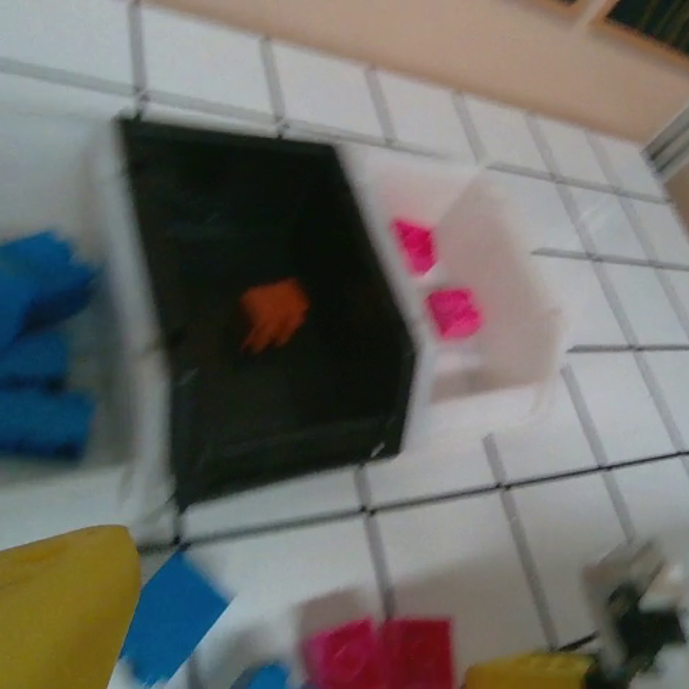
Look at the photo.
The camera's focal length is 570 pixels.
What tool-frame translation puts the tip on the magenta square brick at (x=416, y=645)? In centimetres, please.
right: 0.3 cm, down: 18.0 cm and forward: 11.4 cm
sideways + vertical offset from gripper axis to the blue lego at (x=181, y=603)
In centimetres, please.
left: 9.3 cm and down: 12.3 cm
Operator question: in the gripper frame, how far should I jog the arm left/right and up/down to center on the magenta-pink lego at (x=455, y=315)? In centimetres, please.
right: 3.1 cm and down: 8.2 cm
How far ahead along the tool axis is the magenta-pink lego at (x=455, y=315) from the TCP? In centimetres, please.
29.4 cm
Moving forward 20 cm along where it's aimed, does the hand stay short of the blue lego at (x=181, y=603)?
no
